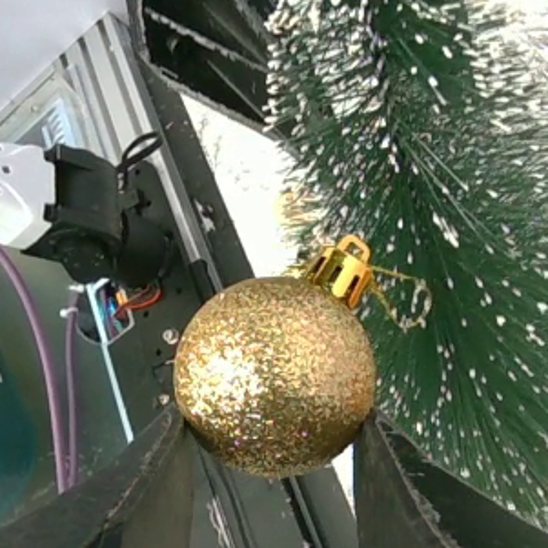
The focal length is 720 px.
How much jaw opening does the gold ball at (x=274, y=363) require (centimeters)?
3.6 cm
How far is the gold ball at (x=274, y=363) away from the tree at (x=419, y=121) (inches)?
3.2 in
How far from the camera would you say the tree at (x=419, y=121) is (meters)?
0.169 m
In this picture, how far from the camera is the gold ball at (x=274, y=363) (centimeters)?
12.0 cm
